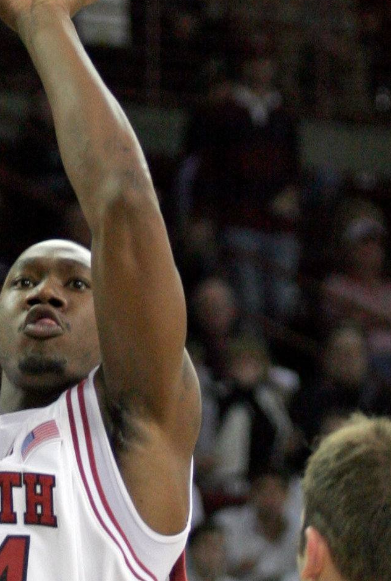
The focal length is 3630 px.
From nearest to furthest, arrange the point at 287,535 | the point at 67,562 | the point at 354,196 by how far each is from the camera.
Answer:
the point at 67,562, the point at 287,535, the point at 354,196

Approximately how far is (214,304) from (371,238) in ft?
12.8

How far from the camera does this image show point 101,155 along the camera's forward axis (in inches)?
281

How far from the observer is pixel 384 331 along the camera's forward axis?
79.0 ft

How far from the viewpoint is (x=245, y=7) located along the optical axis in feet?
103

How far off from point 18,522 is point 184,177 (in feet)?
59.5

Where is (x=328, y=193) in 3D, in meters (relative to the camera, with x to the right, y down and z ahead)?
(1.05, -0.76, 28.71)

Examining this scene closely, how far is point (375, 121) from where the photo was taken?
31.6 meters

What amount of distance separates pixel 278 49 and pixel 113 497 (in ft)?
78.3

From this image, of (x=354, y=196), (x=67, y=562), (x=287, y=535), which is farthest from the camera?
(x=354, y=196)

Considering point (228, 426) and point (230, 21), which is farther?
point (230, 21)

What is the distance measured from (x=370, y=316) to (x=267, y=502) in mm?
6029

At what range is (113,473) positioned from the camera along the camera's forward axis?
23.7 feet

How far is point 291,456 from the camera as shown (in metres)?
20.6

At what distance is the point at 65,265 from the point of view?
7.82 meters

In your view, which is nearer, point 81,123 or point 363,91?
point 81,123

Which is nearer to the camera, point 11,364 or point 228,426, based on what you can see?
point 11,364

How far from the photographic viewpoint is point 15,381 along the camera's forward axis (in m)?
7.86

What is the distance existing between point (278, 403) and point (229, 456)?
2.14 feet

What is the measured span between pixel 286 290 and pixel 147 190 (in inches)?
722

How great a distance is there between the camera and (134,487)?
23.8 feet

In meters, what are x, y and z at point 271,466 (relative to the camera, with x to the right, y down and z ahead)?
(0.43, 0.98, 20.29)

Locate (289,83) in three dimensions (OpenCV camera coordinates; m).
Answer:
(0.80, -1.77, 31.05)
